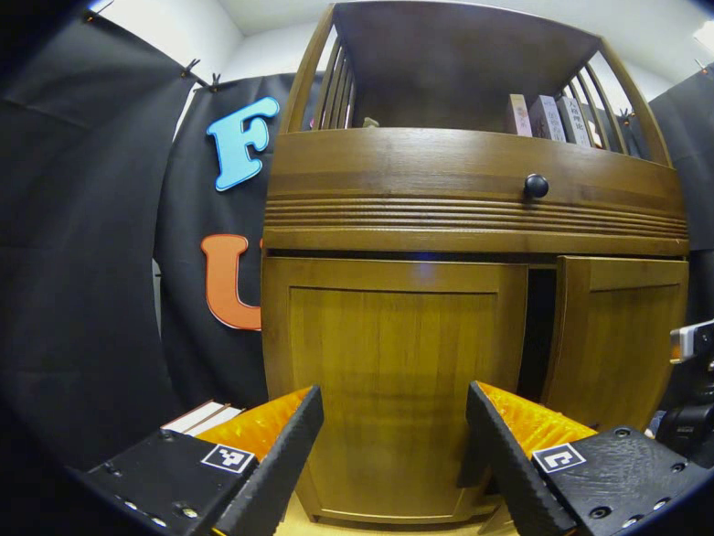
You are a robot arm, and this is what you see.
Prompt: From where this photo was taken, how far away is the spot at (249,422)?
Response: It's 0.101 m away.

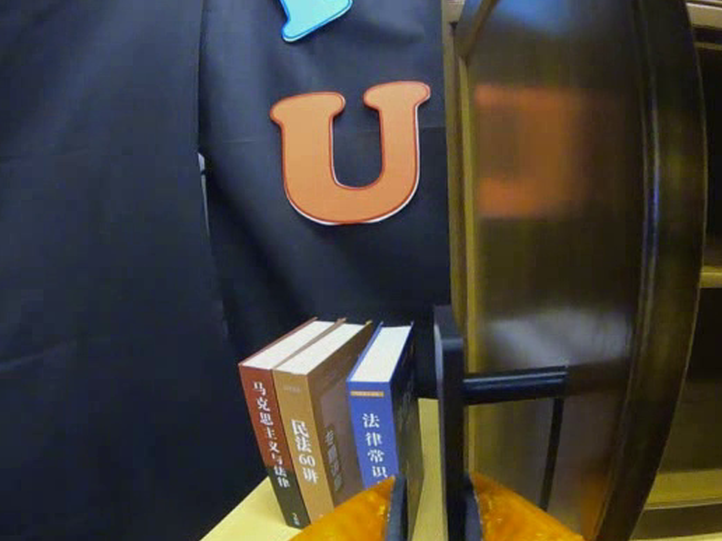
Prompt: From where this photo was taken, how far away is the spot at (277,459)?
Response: It's 0.447 m away.

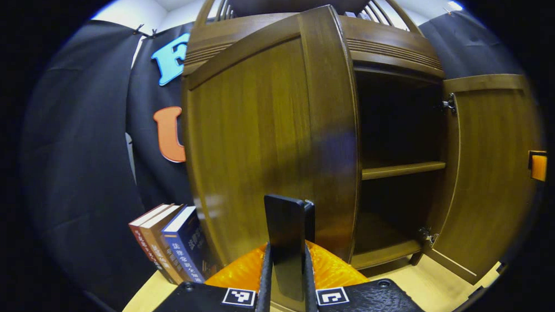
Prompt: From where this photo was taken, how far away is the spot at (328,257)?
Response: It's 0.099 m away.

